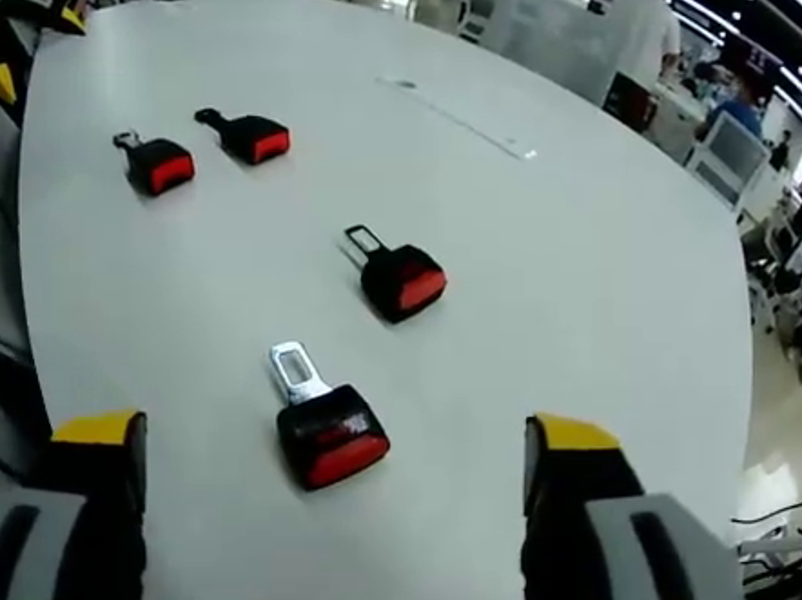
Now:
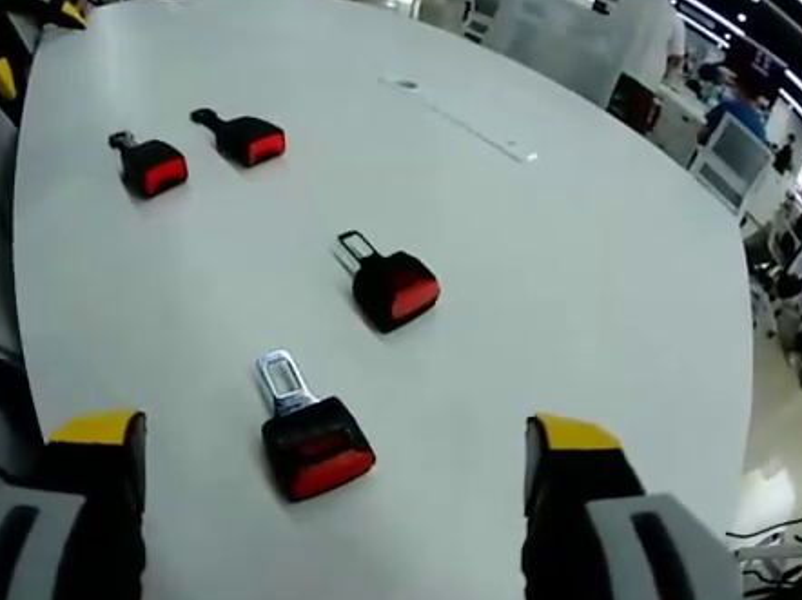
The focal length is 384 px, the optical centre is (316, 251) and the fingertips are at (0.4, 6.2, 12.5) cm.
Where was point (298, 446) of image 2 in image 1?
[314, 435]
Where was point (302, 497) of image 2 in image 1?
[317, 486]
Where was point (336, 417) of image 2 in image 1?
[350, 405]
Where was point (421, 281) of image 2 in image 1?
[428, 273]
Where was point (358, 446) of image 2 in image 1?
[373, 432]
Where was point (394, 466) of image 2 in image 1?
[404, 453]
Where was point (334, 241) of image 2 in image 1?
[341, 236]
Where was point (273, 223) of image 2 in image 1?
[279, 219]
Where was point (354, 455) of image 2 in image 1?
[369, 442]
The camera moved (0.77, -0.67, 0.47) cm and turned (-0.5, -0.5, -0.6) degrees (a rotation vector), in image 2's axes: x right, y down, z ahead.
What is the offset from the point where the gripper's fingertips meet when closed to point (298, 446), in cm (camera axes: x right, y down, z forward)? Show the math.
In image 1: (314, 435)
Lens distortion: large, but it mostly cancels out here
With the camera's turn undone = (314, 435) rotated by (0.5, 0.5, 0.6) degrees = (315, 431)
Shift in x = 315 − 298 = 17 px
Pixels from centre = 315 − 316 = -1 px
Depth = (focal length × move right − pixels from centre × move ahead) ÷ shift = (384 × 0.77 − (-1) × 0.47) ÷ 17 = (295.68 − (-0.47)) ÷ 17 = 296.15 ÷ 17 = 17.4 cm
Right of the camera ≈ -0.9 cm
Down from the camera ≈ 9.7 cm
From the fingertips = (right, down, depth) − fingertips = (-0.9, 9.7, 17.4) − (0.4, 6.2, 12.5) = (-1.3, 3.5, 4.9) cm
Between the fingers? no
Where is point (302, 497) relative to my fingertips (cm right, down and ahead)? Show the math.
In image 1: (317, 486)
Lens distortion: too large to triangulate
Estimated depth ≈ 16.8 cm
Right of the camera ≈ -0.8 cm
Down from the camera ≈ 12.7 cm
From the fingertips = (right, down, depth) − fingertips = (-0.8, 12.7, 16.8) − (0.4, 6.2, 12.5) = (-1.2, 6.5, 4.3) cm
Between the fingers? no
